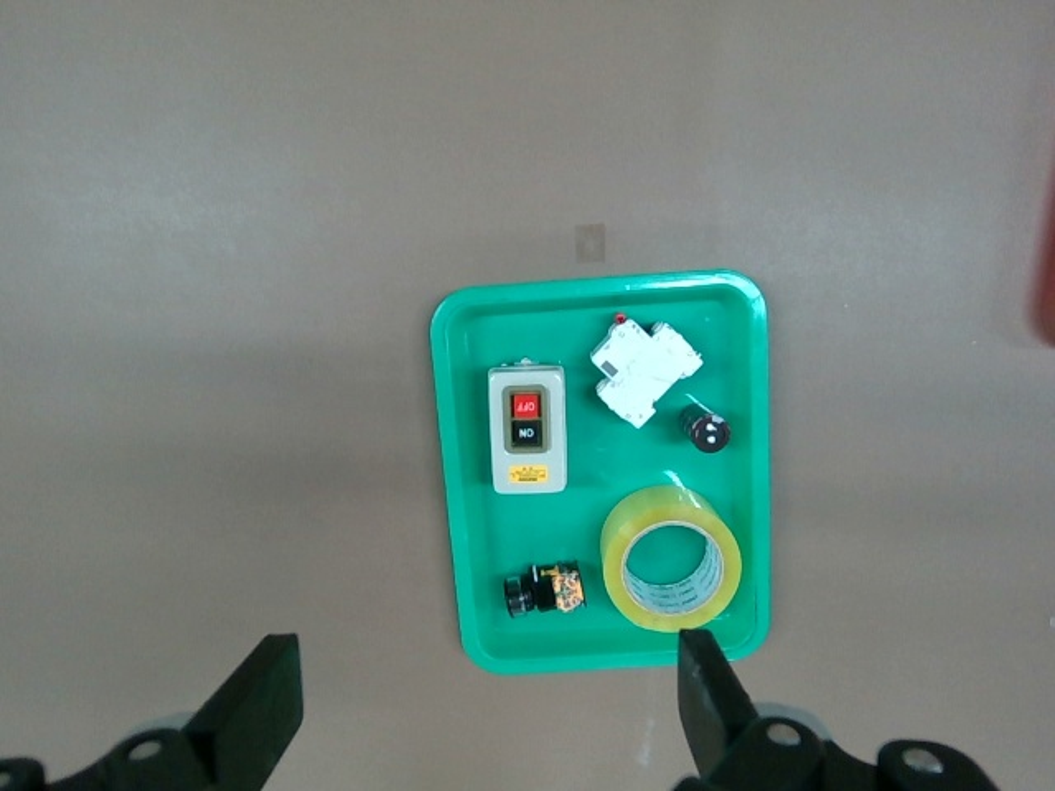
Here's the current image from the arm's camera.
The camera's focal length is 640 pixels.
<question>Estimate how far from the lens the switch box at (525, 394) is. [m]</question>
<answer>The depth is 0.484m.</answer>
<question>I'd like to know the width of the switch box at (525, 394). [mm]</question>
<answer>It measures about 57mm.</answer>
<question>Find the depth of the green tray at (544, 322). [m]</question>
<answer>Close to 0.522m.</answer>
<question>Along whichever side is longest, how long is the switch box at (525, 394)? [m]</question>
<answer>Maybe 0.101m.</answer>
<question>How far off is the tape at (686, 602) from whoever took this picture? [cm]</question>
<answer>I'd say 53.0cm.</answer>
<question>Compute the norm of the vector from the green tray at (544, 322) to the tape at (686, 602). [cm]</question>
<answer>Estimated: 26.0cm.</answer>
